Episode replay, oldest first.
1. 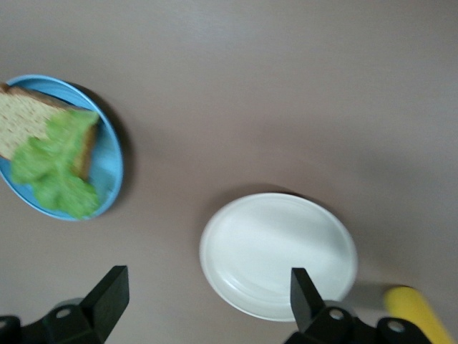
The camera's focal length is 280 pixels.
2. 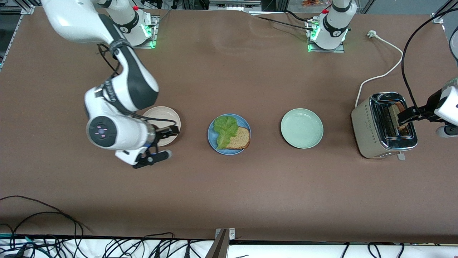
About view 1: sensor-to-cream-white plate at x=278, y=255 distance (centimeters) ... 37.8
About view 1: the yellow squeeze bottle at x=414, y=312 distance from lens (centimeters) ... 33.9
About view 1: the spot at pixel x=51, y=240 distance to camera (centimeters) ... 45.1
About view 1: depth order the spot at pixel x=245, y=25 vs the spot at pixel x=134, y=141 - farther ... spot at pixel x=134, y=141
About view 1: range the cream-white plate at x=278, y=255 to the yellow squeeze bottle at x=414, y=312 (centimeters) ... 17.7
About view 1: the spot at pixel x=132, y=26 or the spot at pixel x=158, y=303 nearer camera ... spot at pixel x=132, y=26
